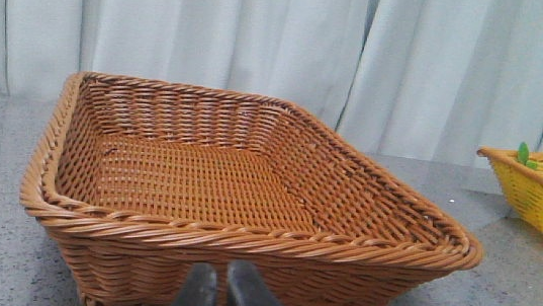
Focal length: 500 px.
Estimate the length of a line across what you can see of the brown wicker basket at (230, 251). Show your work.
Physical size ≈ 23.7 cm
Opposite edges: (22, 183), (479, 243)
Size in the image = √((479 - 22)² + (243 - 183)²) = 461 px
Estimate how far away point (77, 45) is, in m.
0.58
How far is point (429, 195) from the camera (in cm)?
57.7
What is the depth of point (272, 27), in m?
0.63
